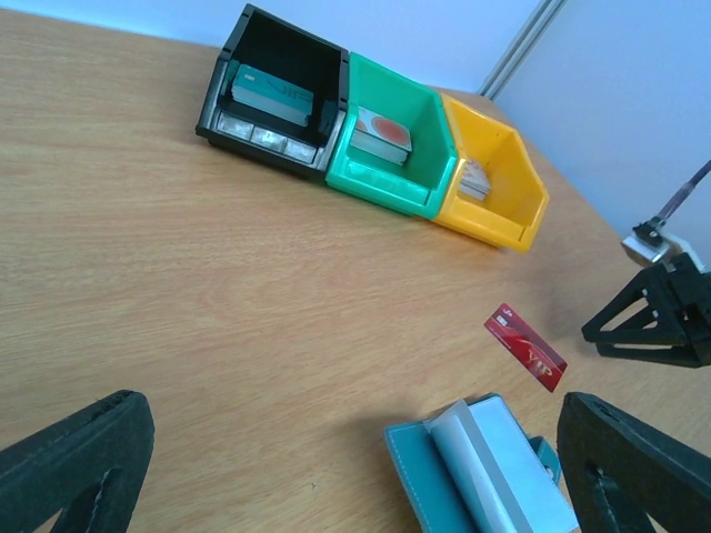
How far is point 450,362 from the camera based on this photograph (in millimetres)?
364

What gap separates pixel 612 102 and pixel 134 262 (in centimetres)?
75.9

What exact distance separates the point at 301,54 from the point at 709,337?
473 millimetres

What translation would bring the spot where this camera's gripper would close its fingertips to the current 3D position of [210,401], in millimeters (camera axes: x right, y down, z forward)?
(-86, 49, 166)

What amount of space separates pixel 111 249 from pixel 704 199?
759 mm

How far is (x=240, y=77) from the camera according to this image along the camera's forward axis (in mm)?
475

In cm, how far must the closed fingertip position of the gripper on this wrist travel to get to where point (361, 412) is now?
21.5

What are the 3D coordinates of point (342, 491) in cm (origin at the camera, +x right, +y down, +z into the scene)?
(-0.6, 13.7, 26.0)

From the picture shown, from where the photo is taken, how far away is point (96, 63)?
0.417m

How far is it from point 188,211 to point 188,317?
0.099m

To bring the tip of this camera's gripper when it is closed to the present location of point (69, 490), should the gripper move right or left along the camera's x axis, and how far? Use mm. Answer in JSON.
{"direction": "left", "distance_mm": 46}

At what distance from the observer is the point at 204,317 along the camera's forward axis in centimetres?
29.5

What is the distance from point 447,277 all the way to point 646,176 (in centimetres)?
47.0

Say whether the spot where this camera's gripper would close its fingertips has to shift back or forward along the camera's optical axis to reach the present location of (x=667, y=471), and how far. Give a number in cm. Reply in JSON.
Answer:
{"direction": "back", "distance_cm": 3.3}

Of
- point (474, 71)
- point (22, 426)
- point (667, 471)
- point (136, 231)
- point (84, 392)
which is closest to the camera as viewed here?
point (667, 471)

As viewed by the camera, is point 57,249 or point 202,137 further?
point 202,137

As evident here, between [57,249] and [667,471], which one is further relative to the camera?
[57,249]

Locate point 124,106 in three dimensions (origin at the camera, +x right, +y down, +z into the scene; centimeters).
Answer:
(-20.8, -14.4, 39.6)

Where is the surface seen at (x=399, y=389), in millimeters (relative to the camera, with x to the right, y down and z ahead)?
(35, 94, 325)

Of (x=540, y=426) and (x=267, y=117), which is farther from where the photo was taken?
(x=267, y=117)

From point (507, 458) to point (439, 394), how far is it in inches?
2.51

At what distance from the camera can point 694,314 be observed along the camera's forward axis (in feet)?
1.136

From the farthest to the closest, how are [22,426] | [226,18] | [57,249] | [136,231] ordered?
[226,18] > [136,231] > [57,249] > [22,426]

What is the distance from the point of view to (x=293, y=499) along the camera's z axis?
24.6 cm

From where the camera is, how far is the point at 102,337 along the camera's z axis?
25.8cm

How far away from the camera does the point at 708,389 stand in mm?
510

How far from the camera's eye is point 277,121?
47.9 cm
